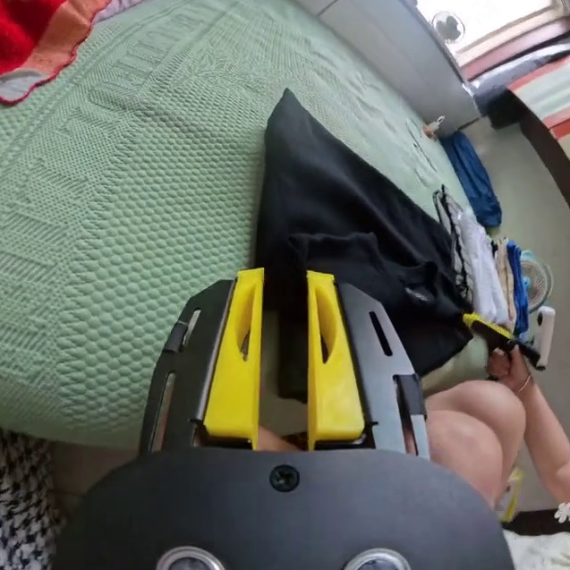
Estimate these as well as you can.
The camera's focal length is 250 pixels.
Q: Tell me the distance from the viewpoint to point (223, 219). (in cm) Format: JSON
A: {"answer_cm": 20.9}
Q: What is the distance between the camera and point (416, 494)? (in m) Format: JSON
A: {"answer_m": 0.040}
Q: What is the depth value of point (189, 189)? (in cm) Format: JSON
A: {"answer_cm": 19.4}
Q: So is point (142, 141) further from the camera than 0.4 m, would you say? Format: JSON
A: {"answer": false}
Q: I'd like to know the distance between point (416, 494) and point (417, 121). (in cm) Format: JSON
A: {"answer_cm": 169.5}
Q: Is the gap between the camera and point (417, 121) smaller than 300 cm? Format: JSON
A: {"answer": true}
